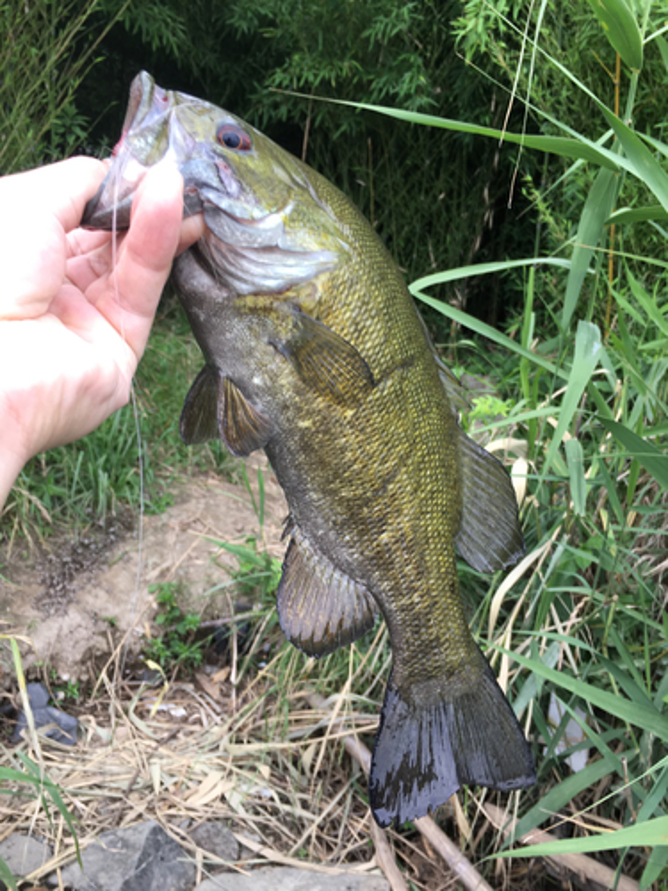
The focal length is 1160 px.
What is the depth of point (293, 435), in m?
0.81
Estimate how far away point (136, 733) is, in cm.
141.5
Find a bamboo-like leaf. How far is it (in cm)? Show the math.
Pixel: (490, 132)
Opposite edges: (291, 93), (622, 161)
Apparent size = sqrt((622 - 291)^2 + (161 - 93)^2) = 338 px
Actual size ≈ 24.0 cm
Distance from the camera = focal length * actual size / apparent size = 1160 * 24.0 / 338 = 82.4 cm
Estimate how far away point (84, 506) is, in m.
1.67
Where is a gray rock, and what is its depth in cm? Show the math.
Pixel: (47, 717)
Opposite edges: (27, 690), (75, 738)
Apparent size = sqrt((75 - 27)^2 + (738 - 690)^2) = 68 px
Actual size ≈ 8.3 cm
Distance from the camera = focal length * actual size / apparent size = 1160 * 8.3 / 68 = 141.6 cm
